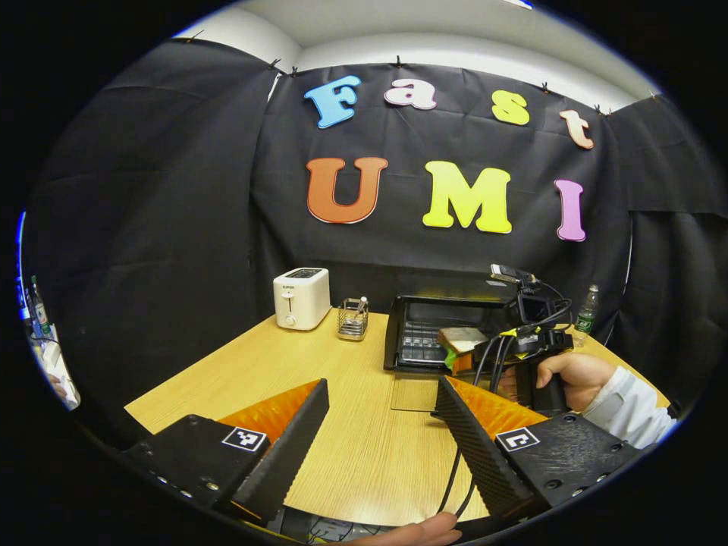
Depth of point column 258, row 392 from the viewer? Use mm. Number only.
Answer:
351
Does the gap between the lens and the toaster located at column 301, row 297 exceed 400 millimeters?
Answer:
yes
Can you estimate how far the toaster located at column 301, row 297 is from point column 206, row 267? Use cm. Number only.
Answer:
40.9
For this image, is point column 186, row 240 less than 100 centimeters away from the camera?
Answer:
yes
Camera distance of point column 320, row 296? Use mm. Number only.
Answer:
665
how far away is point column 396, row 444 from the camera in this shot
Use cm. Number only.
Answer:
25.6
